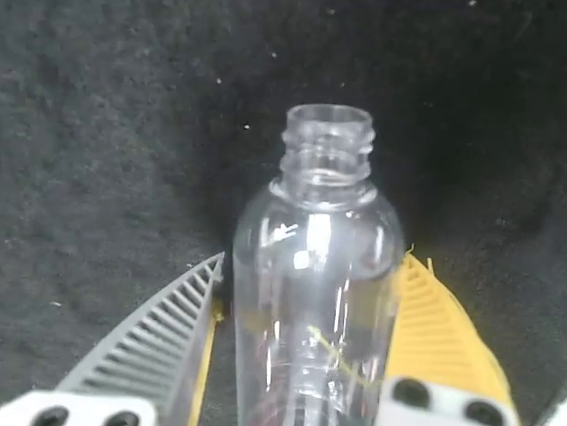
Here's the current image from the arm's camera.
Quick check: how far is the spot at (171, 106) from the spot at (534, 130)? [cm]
10.0

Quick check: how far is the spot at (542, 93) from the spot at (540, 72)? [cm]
0.6

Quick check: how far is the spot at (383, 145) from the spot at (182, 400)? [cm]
8.1

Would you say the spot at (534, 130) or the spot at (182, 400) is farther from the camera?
spot at (534, 130)

